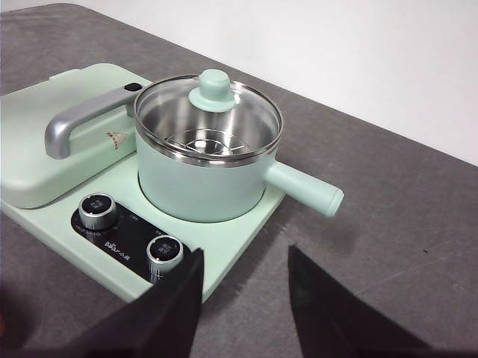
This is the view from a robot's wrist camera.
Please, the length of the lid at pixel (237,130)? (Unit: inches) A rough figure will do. 6
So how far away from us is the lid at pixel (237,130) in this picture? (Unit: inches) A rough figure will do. 16
